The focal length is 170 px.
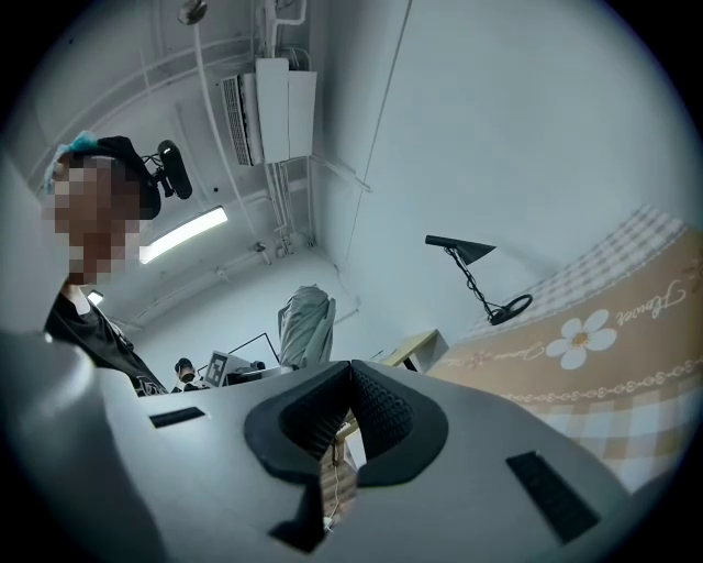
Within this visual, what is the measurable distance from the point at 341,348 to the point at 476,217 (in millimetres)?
2445

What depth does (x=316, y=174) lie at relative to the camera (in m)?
2.029

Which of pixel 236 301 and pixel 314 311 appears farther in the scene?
pixel 236 301

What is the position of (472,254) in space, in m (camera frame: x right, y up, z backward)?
(0.524, 0.108, -0.611)

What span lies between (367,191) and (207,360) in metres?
3.286

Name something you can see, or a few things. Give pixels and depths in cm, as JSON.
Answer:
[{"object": "umbrella", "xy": [308, 324], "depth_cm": 23.5}]

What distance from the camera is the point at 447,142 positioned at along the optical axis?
667 millimetres

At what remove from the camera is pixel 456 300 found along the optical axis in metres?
1.113

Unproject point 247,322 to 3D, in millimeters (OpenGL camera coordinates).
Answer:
(-1679, -704, -2418)

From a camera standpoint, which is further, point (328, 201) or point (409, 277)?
point (328, 201)

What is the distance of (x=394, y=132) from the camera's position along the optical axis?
0.888 metres

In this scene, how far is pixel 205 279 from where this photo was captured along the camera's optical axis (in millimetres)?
2325

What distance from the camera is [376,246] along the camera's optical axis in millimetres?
1730

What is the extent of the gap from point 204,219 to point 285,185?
1106 millimetres

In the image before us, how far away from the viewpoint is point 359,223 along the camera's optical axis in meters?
1.804

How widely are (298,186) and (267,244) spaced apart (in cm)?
114.1

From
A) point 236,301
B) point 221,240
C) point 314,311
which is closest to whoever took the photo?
point 314,311

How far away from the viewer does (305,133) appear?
4.341ft
